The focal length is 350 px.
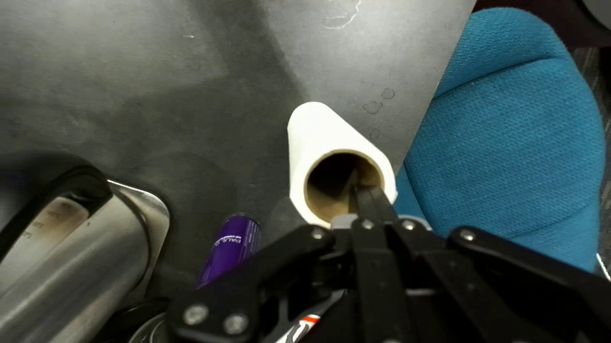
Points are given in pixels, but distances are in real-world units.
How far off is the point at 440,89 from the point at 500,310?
2.763 ft

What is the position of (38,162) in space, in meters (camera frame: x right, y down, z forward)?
(-0.180, -0.006, 0.236)

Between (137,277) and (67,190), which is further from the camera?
(137,277)

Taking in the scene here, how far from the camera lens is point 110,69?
35.2 cm

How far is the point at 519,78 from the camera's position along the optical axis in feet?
2.75

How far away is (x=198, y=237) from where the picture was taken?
0.41m

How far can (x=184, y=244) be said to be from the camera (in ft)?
1.35

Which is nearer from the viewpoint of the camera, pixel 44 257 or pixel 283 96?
pixel 44 257

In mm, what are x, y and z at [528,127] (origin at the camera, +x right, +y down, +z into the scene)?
(552, -109, 874)

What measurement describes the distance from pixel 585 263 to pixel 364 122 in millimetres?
1005

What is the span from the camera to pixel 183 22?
1.125 feet

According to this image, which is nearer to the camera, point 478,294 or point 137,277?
point 478,294

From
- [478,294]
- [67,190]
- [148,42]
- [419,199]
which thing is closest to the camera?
[478,294]

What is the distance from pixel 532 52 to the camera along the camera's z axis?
80.9 centimetres

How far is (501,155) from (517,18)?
332mm

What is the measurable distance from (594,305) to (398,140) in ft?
0.99

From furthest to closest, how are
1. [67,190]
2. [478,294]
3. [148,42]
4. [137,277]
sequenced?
[137,277] → [148,42] → [67,190] → [478,294]

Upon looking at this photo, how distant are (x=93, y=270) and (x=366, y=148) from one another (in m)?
0.28

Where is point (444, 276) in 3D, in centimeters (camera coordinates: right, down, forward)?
(3.6, 2.8, 9.2)

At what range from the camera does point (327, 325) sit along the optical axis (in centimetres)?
8.4

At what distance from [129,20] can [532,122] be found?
904 mm

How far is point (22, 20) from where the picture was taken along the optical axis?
1.102 ft

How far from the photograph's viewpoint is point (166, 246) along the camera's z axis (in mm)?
412
